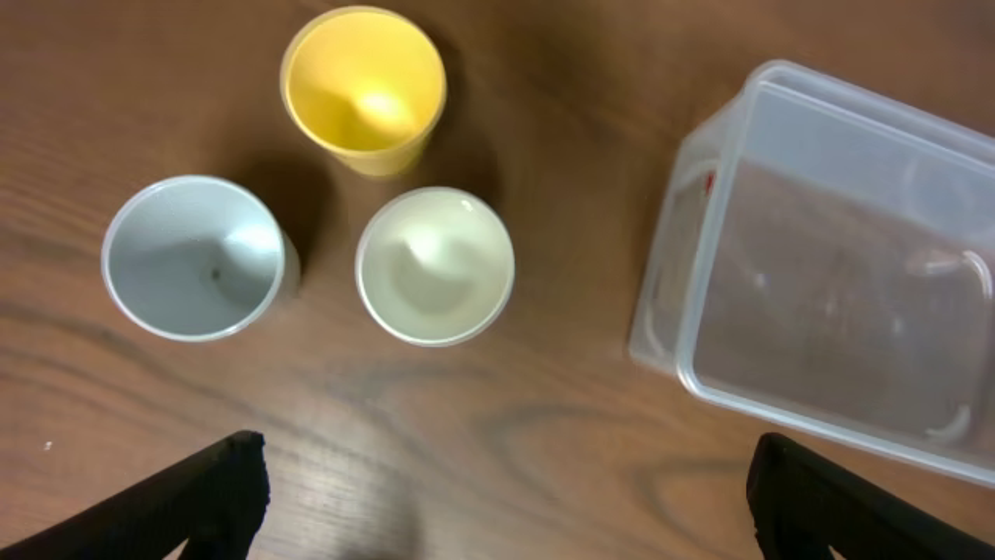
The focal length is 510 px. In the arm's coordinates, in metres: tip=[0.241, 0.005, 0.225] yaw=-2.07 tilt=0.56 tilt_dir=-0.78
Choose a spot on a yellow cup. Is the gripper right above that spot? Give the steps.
Yellow cup: pixel (361, 70)
Where the gripper would land: (445, 364)
Offset right in the image ≈ -0.054 m
Offset up in the image ≈ 0.174 m
Image right, in the arm's axes = (cos(yaw), sin(yaw)) = (cos(-2.07), sin(-2.07)) = (-0.479, -0.878)
Image up, in the arm's axes = (-sin(yaw), cos(yaw)) = (0.878, -0.479)
Move = offset right * image right + offset up * image up = -0.054 * (-0.479, -0.878) + 0.174 * (0.878, -0.479) = (0.179, -0.036) m
Goal = tip + move = (0.241, 0.005) + (0.179, -0.036) = (0.420, -0.031) m
Distance to move = sqrt(0.179^2 + (-0.036)^2) = 0.183 m
Lined up (within 0.02 m)? 0.183 >= 0.02, so no
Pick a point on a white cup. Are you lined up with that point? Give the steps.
White cup: pixel (198, 255)
Where the gripper would land: (445, 364)
Offset right in the image ≈ -0.148 m
Offset up in the image ≈ 0.065 m
Image right, in the arm's axes = (cos(yaw), sin(yaw)) = (cos(-2.07), sin(-2.07)) = (-0.479, -0.878)
Image up, in the arm's axes = (-sin(yaw), cos(yaw)) = (0.878, -0.479)
Move = offset right * image right + offset up * image up = -0.148 * (-0.479, -0.878) + 0.065 * (0.878, -0.479) = (0.128, 0.099) m
Goal = tip + move = (0.241, 0.005) + (0.128, 0.099) = (0.369, 0.104) m
Distance to move = sqrt(0.128^2 + 0.099^2) = 0.162 m
Lined up (within 0.02 m)? 0.162 >= 0.02, so no
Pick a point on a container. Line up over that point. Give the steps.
Container: pixel (813, 311)
Where the gripper would land: (445, 364)
Offset right in the image ≈ 0.269 m
Offset up in the image ≈ 0.036 m
Image right, in the arm's axes = (cos(yaw), sin(yaw)) = (cos(-2.07), sin(-2.07)) = (-0.479, -0.878)
Image up, in the arm's axes = (-sin(yaw), cos(yaw)) = (0.878, -0.479)
Move = offset right * image right + offset up * image up = 0.269 * (-0.479, -0.878) + 0.036 * (0.878, -0.479) = (-0.097, -0.253) m
Goal = tip + move = (0.241, 0.005) + (-0.097, -0.253) = (0.144, -0.248) m
Distance to move = sqrt((-0.097)^2 + (-0.253)^2) = 0.271 m
Already lined up (within 0.02 m)? 0.271 >= 0.02, so no
